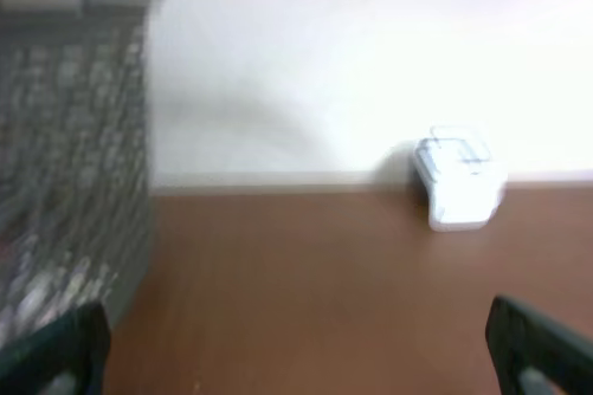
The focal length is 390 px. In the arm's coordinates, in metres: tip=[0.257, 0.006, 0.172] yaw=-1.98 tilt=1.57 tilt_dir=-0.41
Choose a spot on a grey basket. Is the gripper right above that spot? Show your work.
Grey basket: pixel (34, 195)
Spot straight below the gripper: below the picture
Gap right in the picture ≈ -0.145 m
Gap up in the picture ≈ 0.113 m
Picture right, in the arm's axes = (cos(yaw), sin(yaw)) = (cos(-1.98), sin(-1.98)) = (-0.398, -0.917)
Picture up, in the arm's axes = (-sin(yaw), cos(yaw)) = (0.917, -0.398)
Move = gap right · picture right + gap up · picture up = -0.145 · (-0.398, -0.917) + 0.113 · (0.917, -0.398) = (0.161, 0.088) m
Target = tip + move = (0.257, 0.006) + (0.161, 0.088) = (0.418, 0.094) m
Distance to move = √(0.161² + 0.088²) = 0.183 m
Lined up (within 0.02 m)? 0.183 ≥ 0.02, so no
